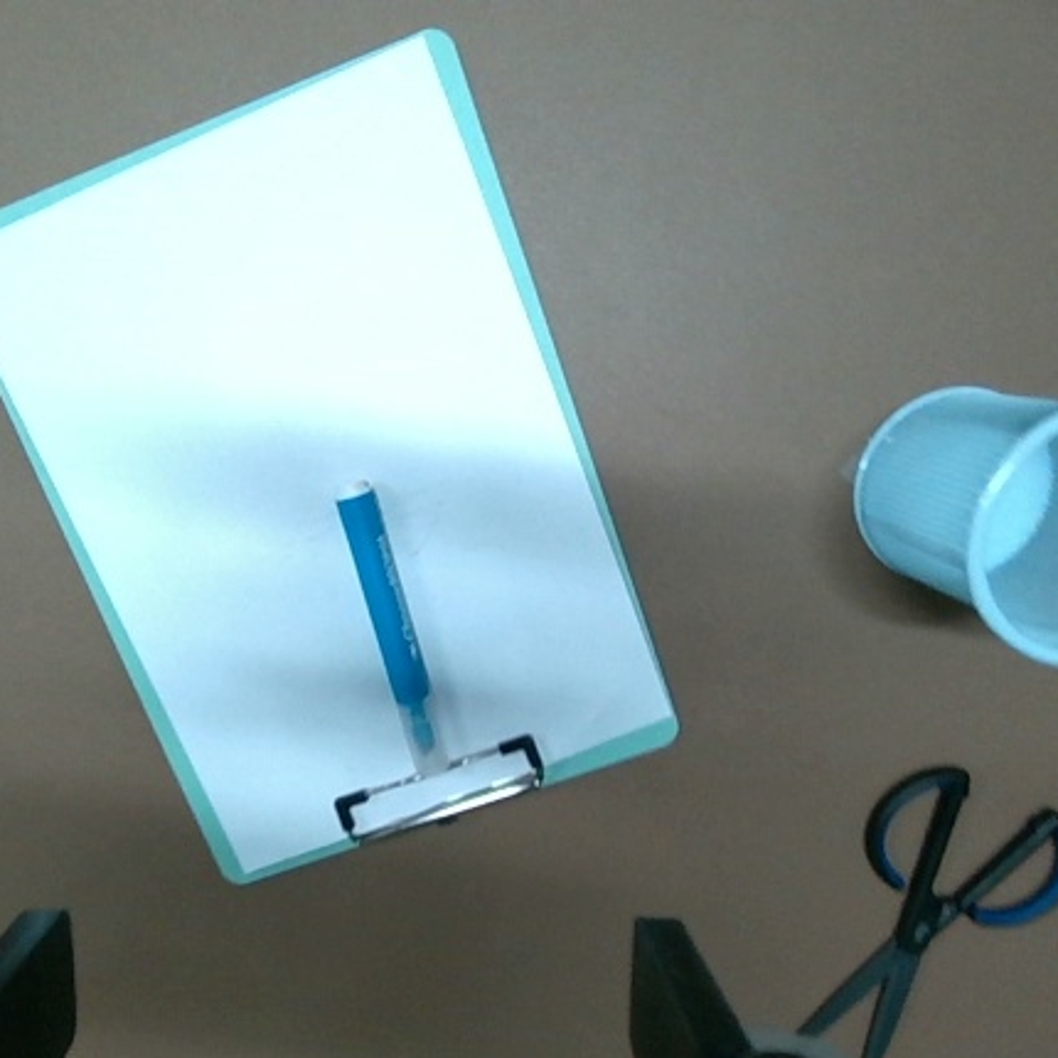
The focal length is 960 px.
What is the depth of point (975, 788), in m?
0.431
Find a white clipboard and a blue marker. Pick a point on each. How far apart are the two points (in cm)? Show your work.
White clipboard: at (198, 321), depth ~ 38.8 cm
Blue marker: at (385, 606), depth ~ 40.1 cm
Difference across the image ~ 13.9 cm
Depth difference = 40.1 - 38.8 = 1.3 cm
Total distance = sqrt(difference across the image**2 + depth difference**2) = sqrt(13.9**2 + 1.3**2) = 14.0 cm
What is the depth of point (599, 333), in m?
0.387
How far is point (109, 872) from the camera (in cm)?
45.2
